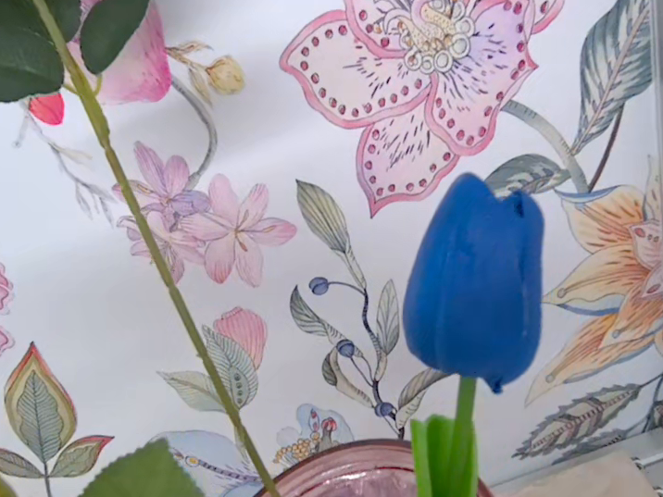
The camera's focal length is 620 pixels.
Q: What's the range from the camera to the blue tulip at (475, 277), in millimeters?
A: 135 mm
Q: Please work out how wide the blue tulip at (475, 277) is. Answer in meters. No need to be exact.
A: 0.03 m
